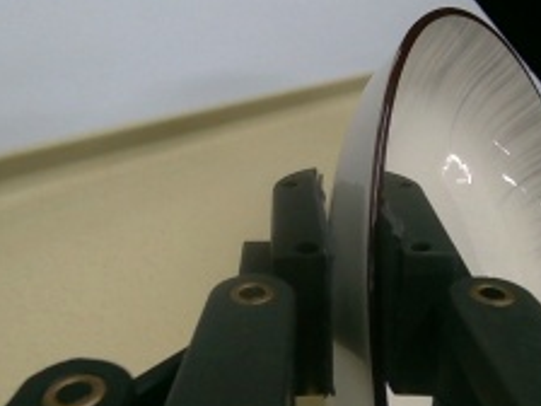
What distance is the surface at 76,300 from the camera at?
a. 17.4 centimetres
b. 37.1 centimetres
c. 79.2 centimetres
a
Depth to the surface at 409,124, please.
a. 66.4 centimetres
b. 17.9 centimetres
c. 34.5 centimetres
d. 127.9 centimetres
b
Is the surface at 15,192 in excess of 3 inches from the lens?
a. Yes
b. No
a
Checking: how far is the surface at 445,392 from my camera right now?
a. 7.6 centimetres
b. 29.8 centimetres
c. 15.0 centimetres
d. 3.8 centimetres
a
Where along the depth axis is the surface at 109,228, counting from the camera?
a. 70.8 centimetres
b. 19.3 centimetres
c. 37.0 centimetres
b
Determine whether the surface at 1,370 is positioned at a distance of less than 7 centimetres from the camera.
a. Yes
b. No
b
